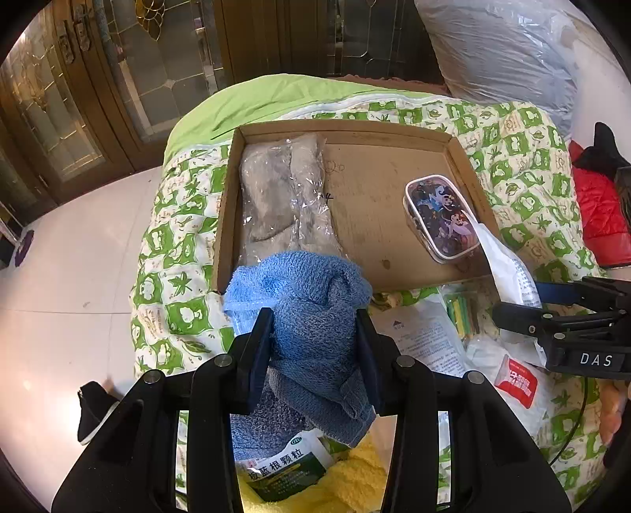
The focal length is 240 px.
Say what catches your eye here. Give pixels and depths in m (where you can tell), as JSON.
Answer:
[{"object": "red-and-white sachet", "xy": [517, 381]}, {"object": "green medicine bag", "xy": [284, 470]}, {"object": "shallow cardboard tray", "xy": [355, 126], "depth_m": 0.275}, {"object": "plastic-wrapped grey cloth", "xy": [284, 197], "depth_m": 0.236}, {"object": "red jacket", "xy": [600, 213]}, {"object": "cartoon-printed pouch", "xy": [444, 217], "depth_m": 0.235}]

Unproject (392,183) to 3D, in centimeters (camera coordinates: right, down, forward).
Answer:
(10.0, -9.3, 27.9)

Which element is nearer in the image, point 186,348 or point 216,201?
point 186,348

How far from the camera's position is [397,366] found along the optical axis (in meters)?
0.074

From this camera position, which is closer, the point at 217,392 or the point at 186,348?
the point at 217,392

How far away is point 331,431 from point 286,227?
0.589 feet

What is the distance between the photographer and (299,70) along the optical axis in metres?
0.798

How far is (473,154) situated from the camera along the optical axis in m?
0.294

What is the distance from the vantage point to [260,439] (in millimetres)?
89

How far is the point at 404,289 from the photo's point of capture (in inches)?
9.00

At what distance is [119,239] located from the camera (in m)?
0.823

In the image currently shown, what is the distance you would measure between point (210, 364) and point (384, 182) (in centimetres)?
27.2

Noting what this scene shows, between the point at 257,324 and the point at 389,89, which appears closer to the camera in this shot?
the point at 257,324

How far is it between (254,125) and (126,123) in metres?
1.134

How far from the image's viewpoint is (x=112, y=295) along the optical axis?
698 millimetres

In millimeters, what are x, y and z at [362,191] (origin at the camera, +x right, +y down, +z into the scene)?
(59, -79, 272)

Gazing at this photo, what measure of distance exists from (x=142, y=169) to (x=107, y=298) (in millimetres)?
772

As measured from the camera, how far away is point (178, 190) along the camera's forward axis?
28.9 centimetres
